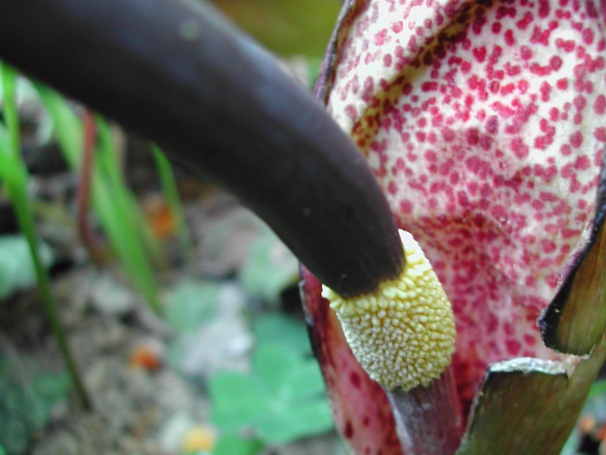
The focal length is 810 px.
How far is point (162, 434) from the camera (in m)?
0.204
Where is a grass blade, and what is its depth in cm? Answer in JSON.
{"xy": [106, 196], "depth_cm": 23.5}
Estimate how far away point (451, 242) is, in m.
0.135
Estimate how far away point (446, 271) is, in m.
0.138
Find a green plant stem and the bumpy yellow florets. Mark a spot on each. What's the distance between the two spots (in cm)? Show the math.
Green plant stem: at (29, 233), depth ≈ 18.1 cm
Bumpy yellow florets: at (400, 324), depth ≈ 11.3 cm
Offset in the image plane ≈ 8.0 cm
Depth offset = 18.1 - 11.3 = 6.8 cm
Straight-line distance = sqrt(offset in the image plane^2 + depth offset^2) = sqrt(8.0^2 + 6.8^2) = 10.5 cm
